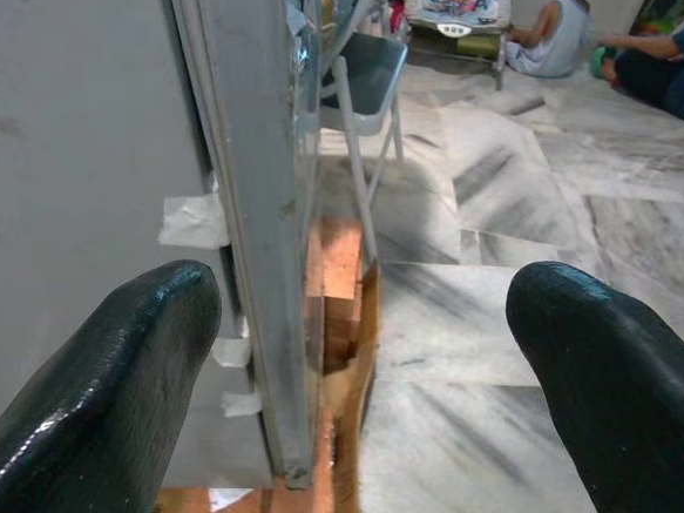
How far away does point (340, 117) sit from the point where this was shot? Roughly 85.7 centimetres.
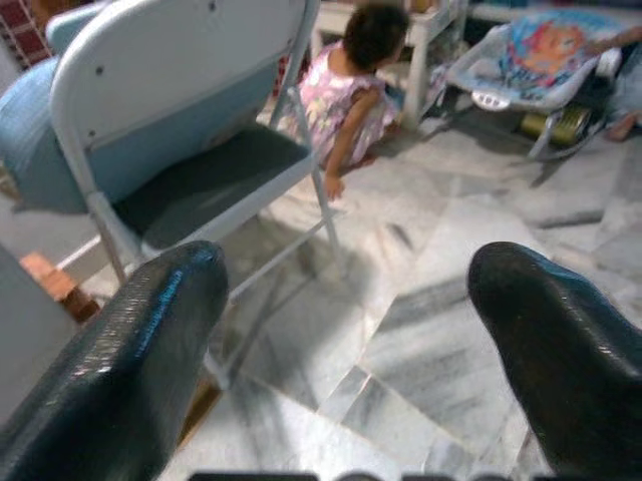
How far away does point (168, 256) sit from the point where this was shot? Roughly 8.5 centimetres.
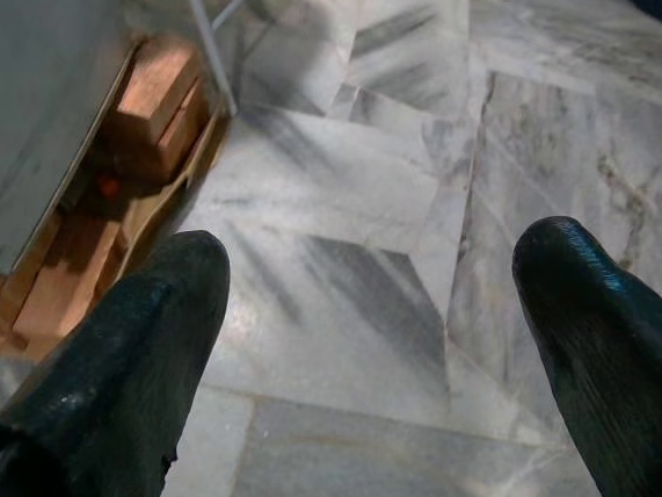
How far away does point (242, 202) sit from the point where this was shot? Roughly 93.8 centimetres.
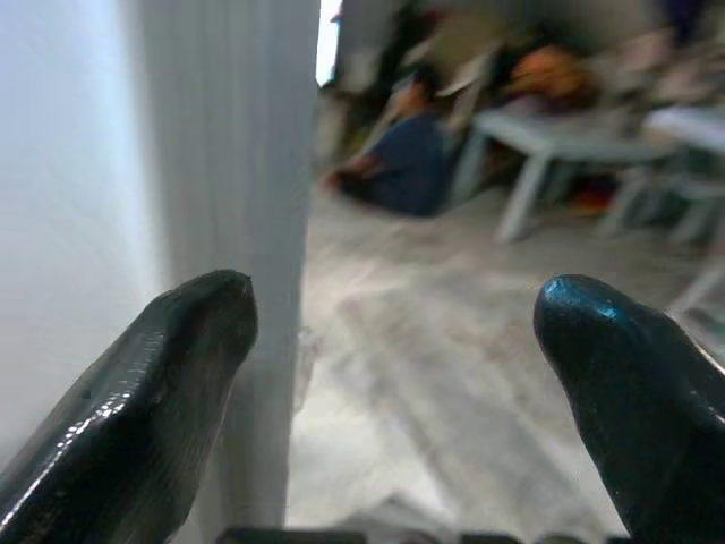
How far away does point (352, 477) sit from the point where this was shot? Roughly 98.1 centimetres.
